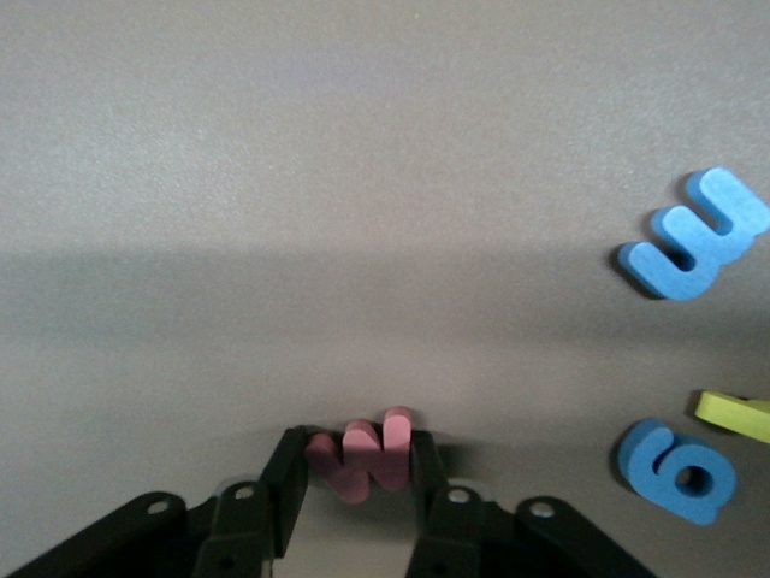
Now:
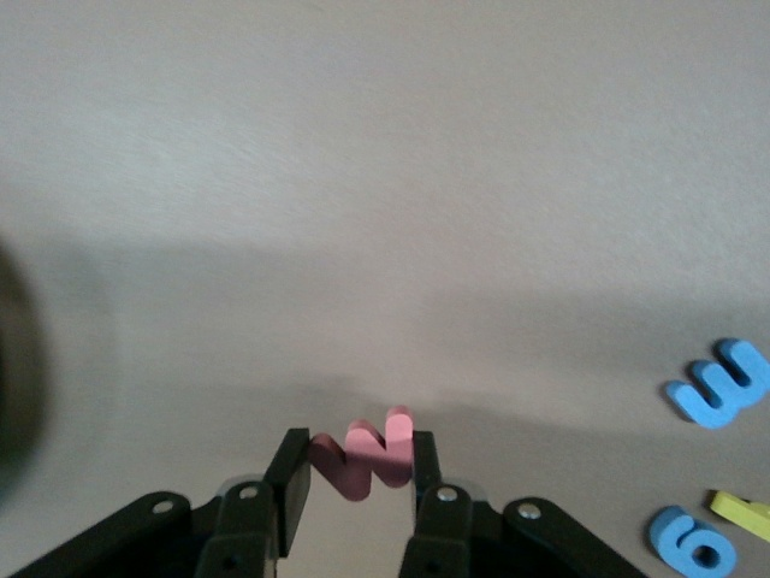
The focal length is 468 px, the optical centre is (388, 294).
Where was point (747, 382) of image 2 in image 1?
[727, 226]
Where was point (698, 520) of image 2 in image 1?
[679, 433]
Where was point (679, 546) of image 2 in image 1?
[656, 470]
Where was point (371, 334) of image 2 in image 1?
[207, 232]
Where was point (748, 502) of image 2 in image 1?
[746, 400]
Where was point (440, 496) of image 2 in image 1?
on the gripper
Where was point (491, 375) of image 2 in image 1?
[376, 268]
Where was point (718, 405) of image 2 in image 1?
[690, 265]
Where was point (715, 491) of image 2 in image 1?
[700, 392]
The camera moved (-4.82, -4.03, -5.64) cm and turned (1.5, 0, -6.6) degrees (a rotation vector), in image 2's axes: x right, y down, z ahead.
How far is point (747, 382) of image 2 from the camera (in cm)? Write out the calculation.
Match in image 1: (727, 226)
Lens distortion: small
With the camera's turn undone = (727, 226) rotated by (-1.5, 0, 6.6) degrees = (731, 278)
Disparity in y = 278 - 382 = -104 px
Pixels from centre = 278 - 294 = -16 px
Depth = (focal length · move down - pixels from centre · move ahead) / disparity = (468 · (-4.03) - (-16) · (-5.64)) / (-104) = (-1886.04 - 90.24) / (-104) = -1976.28 / (-104) = 19.0 cm
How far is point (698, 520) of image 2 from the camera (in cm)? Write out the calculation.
Match in image 1: (679, 433)
Lens distortion: small
With the camera's turn undone = (679, 433) rotated by (-1.5, 0, 6.6) degrees = (663, 479)
Disparity in y = 479 - 520 = -41 px
Pixels from centre = 479 - 294 = 185 px
Depth = (focal length · move down - pixels from centre · move ahead) / disparity = (468 · (-4.03) - 185 · (-5.64)) / (-41) = (-1886.04 - (-1043.4)) / (-41) = -842.64 / (-41) = 20.6 cm
